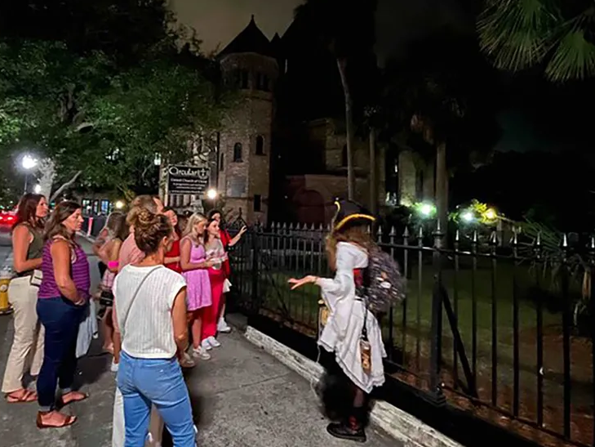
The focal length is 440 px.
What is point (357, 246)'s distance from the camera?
10.6 feet

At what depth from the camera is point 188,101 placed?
16283mm

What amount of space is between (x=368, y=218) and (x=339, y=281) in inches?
20.3

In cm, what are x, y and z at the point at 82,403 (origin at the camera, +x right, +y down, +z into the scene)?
(-191, 160, 404)

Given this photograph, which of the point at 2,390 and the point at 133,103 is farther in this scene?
the point at 133,103

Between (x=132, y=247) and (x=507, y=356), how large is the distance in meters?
5.21

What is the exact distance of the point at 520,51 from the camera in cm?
690

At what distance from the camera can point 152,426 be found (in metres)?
2.82

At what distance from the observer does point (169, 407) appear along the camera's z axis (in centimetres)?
247

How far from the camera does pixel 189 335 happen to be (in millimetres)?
5390

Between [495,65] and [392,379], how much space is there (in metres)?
5.82

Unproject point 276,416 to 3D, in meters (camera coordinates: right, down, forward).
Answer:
(-0.18, 1.63, 3.76)

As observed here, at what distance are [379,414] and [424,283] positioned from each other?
10.8 metres

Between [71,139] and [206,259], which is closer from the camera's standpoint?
[206,259]

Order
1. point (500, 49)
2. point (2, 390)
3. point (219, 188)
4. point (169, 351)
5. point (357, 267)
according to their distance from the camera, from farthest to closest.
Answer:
point (219, 188)
point (500, 49)
point (2, 390)
point (357, 267)
point (169, 351)

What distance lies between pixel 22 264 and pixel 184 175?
3448mm

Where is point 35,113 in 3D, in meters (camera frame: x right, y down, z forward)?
(-8.20, -3.45, 14.33)

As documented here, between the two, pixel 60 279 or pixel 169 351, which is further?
pixel 60 279

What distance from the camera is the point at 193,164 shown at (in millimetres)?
8293

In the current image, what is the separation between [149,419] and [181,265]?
217 cm

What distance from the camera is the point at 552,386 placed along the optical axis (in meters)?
5.00

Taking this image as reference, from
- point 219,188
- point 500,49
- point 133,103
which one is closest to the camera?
point 500,49

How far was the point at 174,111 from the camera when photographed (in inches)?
608
